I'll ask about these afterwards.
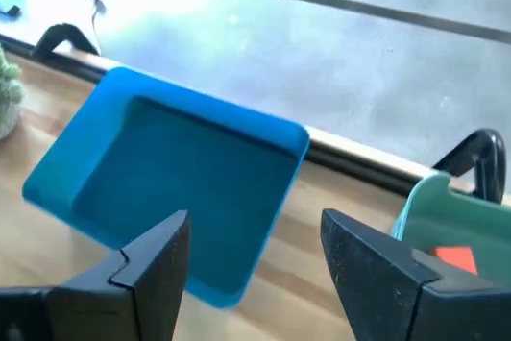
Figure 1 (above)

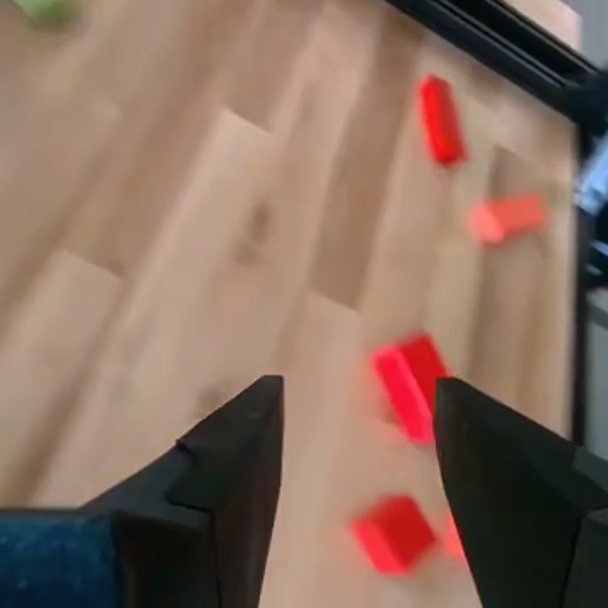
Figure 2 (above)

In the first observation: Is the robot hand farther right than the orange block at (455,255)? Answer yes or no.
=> No.
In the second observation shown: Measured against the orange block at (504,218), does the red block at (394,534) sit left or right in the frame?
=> left
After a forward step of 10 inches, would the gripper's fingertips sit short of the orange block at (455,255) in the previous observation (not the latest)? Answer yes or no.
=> No.
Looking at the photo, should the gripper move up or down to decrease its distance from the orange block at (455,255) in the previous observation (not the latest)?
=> down
